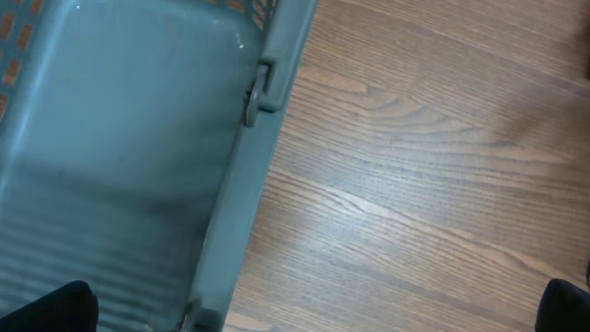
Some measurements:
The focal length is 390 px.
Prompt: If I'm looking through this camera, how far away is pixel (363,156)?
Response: 43.6 cm

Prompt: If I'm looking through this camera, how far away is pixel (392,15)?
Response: 44.9 cm

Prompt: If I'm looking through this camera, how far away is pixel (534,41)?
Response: 45.4 cm

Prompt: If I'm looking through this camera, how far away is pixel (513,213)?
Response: 43.9 cm

